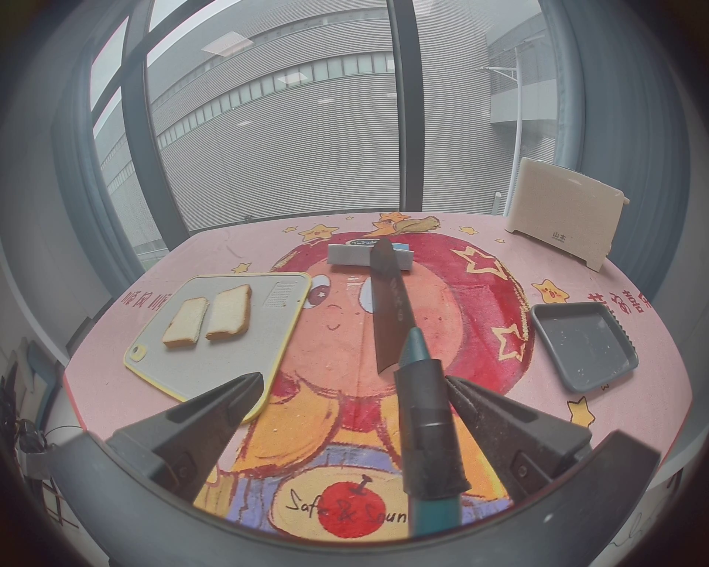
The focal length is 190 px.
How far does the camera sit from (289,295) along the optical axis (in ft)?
0.775

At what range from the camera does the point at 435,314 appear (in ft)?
0.640

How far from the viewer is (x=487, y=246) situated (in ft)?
0.982

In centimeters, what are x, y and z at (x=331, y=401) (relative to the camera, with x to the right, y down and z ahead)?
(-1.8, 9.1, 13.5)

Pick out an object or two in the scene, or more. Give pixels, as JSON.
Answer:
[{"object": "plate", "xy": [584, 343]}, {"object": "knife", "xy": [391, 310]}]

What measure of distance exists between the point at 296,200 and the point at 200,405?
0.982m

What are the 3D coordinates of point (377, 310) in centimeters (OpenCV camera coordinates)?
(2.4, 2.6, 19.0)

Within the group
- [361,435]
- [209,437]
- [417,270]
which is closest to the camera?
[209,437]

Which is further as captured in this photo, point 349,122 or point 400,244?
point 349,122

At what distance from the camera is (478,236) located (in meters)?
0.331

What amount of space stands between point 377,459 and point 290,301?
183 millimetres

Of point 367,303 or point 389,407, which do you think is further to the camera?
point 367,303

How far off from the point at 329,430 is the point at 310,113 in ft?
3.208

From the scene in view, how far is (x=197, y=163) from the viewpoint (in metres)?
0.778

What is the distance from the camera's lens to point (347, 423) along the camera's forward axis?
0.398 ft

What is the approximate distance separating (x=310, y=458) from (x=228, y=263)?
1.160ft

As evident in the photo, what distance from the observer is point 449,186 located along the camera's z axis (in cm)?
69.1

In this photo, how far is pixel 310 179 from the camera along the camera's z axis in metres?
0.818
